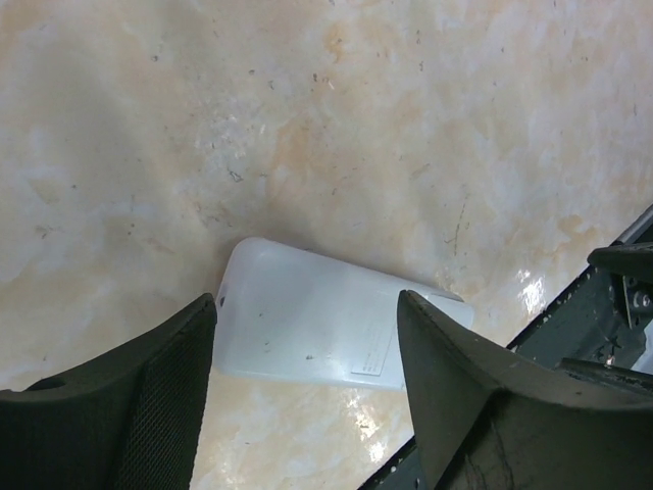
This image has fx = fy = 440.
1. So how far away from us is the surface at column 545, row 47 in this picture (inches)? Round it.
I'd say 10 inches.
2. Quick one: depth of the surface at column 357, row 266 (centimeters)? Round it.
Approximately 19 centimeters.
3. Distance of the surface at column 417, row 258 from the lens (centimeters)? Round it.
Approximately 23 centimeters.
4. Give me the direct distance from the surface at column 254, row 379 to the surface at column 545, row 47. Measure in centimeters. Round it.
About 25 centimeters apart.
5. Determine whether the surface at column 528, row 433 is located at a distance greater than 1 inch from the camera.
yes
